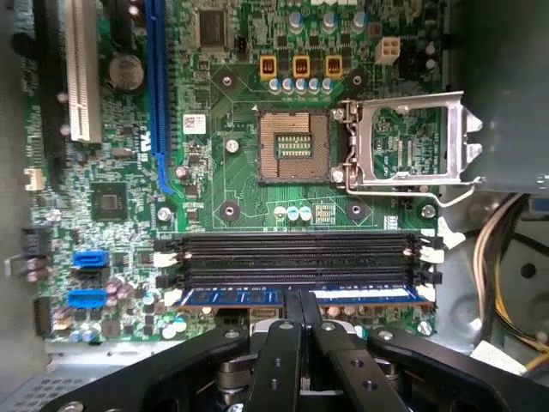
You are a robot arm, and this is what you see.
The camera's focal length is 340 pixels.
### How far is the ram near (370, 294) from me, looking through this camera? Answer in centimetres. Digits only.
19.0

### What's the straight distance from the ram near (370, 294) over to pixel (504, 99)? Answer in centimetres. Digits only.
11.7

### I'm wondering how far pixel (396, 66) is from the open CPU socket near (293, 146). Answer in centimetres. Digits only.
7.5

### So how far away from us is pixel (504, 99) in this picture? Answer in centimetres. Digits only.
15.6

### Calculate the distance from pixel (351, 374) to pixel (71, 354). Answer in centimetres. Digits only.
21.0

